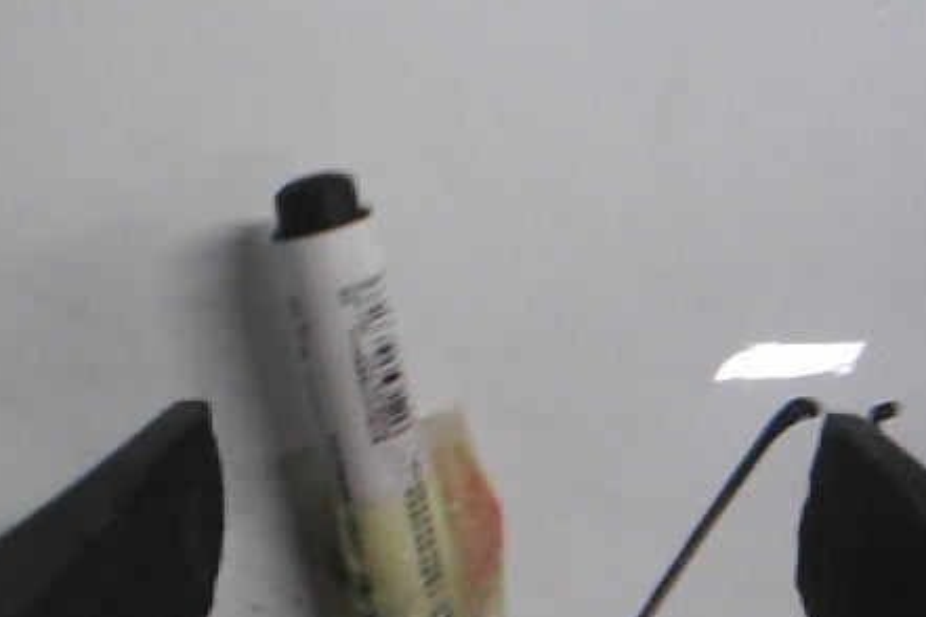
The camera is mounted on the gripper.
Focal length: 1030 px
### Determine the lateral and vertical displacement of the end effector required to align it with the marker at <402, 555> in the tool frame. (in mm)
left: 18 and down: 42

### Is the marker at <402, 555> beyond where the jaws end up after a 20 mm advance along their pointing direction? True or false?
true

